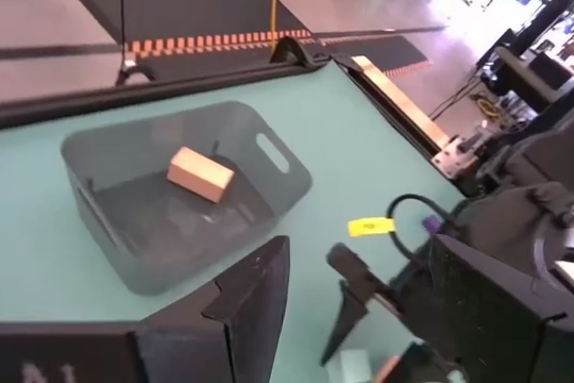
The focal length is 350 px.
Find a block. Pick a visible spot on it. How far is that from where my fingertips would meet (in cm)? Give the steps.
Where the fingertips would meet: at (358, 255), depth ~ 11.0 cm
Block: at (198, 173), depth ~ 37.0 cm
Forward = object depth - fingertip depth = 37.0 - 11.0 = 26.0 cm
Right of the fingertips ~ -14.9 cm
Down from the fingertips ~ -4.2 cm
Distance = sqrt(forward**2 + right**2 + down**2) = sqrt(26.0**2 + (-14.9)**2 + (-4.2)**2) = 30.3 cm
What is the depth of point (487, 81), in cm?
110.3
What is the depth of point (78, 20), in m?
1.670
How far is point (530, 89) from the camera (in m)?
0.971
